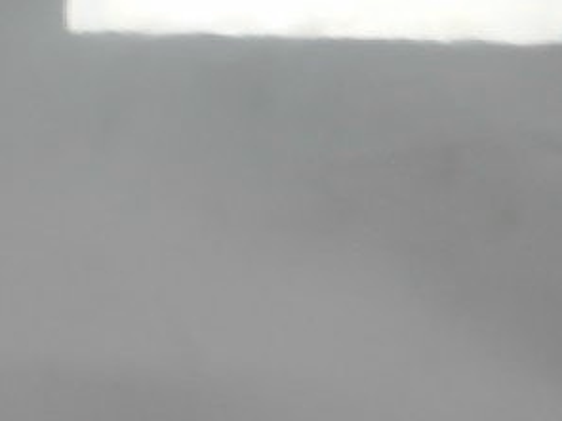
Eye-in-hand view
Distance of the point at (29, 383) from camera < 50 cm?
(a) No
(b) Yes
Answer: b
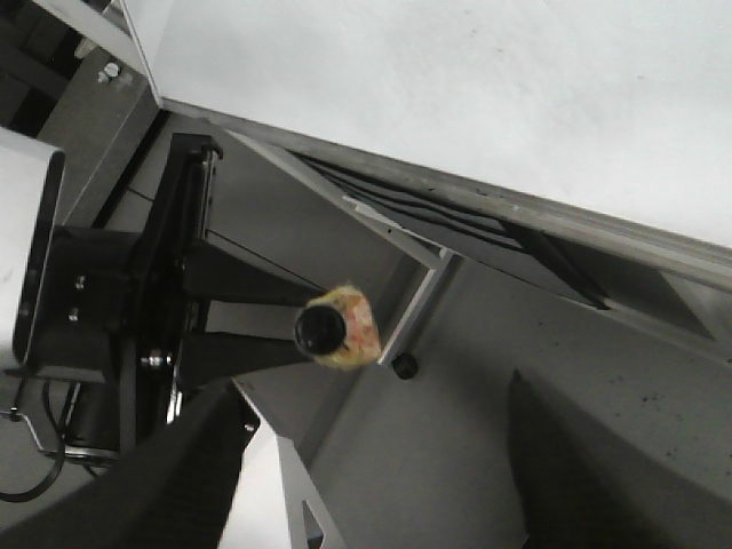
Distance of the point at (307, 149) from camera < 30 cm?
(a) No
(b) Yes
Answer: a
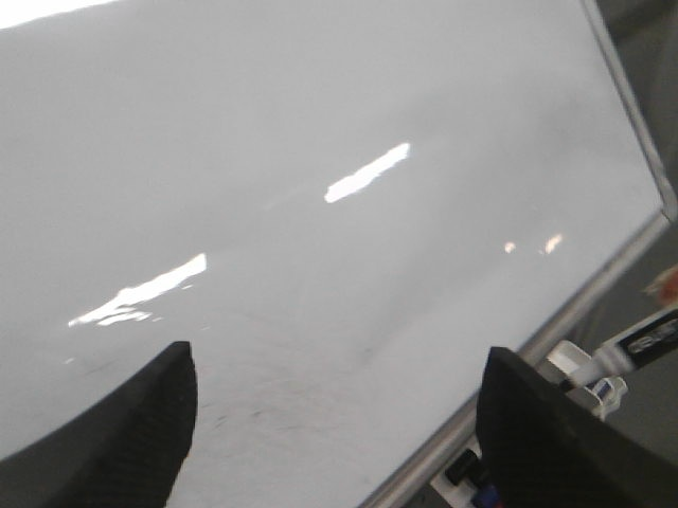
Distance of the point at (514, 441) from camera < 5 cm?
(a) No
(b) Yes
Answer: a
